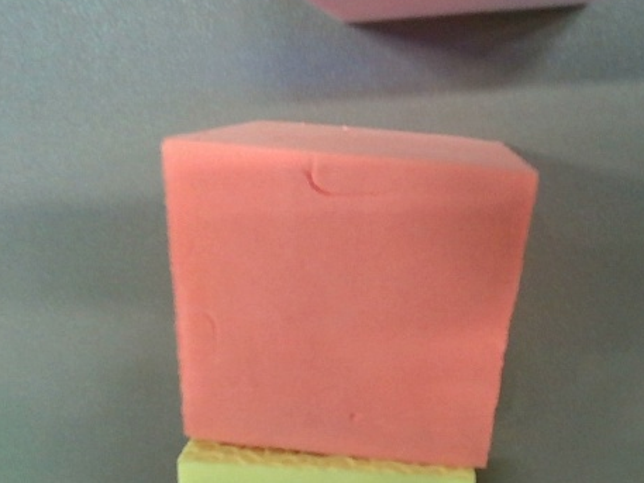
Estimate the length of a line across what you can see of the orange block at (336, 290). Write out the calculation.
True span: about 6.0 cm
Edges: (172, 275), (511, 306)
Span in the image = sqrt((511 - 172)^2 + (306 - 275)^2) = 340 px
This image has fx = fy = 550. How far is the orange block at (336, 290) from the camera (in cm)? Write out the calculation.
Depth = focal length * true span / span in the image = 550 * 6.0 / 340 = 9.7 cm
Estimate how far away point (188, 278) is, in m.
0.10
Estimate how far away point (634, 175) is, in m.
0.14
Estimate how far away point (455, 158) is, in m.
0.09
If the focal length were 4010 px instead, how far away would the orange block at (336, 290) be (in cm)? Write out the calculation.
Depth = focal length * true span / span in the image = 4010 * 6.0 / 340 = 70.8 cm
